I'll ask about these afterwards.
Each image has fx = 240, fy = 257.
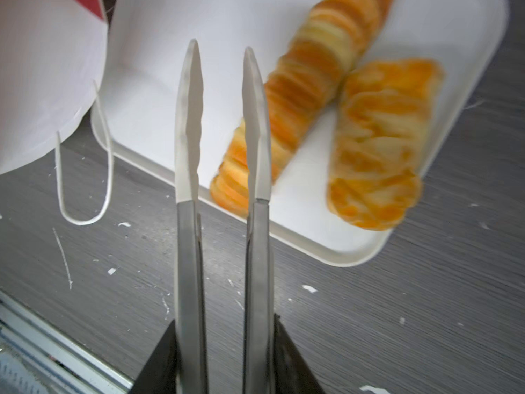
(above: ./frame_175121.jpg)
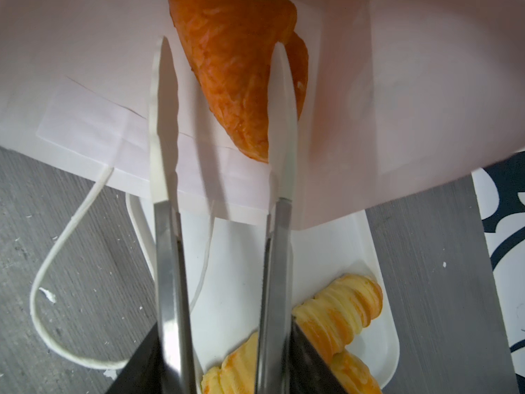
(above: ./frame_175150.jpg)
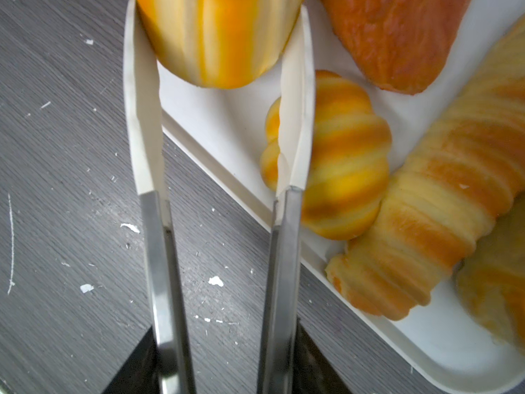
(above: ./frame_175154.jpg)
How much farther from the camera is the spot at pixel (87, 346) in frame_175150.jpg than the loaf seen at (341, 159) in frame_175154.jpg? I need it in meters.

0.042 metres

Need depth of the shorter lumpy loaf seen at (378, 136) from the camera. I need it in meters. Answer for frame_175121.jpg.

0.174 metres

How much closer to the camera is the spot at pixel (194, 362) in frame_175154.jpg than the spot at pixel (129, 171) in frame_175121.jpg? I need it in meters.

0.070 metres

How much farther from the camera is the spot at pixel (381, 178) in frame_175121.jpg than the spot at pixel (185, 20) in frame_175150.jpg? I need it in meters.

0.045 metres

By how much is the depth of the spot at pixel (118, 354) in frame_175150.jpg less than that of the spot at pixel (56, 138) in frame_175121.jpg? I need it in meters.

0.047 metres

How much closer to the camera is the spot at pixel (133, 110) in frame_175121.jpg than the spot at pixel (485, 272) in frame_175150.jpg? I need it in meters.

0.194 metres

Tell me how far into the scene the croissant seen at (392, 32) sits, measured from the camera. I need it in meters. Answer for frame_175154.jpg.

0.131 metres

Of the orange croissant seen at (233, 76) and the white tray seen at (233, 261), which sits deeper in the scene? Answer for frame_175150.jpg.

The white tray

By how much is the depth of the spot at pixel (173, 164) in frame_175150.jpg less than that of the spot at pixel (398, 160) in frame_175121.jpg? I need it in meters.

0.075 metres

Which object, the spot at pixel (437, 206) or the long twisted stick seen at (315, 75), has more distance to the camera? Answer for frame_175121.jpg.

The spot at pixel (437, 206)

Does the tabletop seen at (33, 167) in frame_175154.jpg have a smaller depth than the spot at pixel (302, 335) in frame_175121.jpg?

Yes

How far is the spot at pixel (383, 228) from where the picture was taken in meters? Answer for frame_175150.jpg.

0.314 metres

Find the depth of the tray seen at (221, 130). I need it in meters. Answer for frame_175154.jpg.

0.163 metres

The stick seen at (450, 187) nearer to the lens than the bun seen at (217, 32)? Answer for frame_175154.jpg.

No

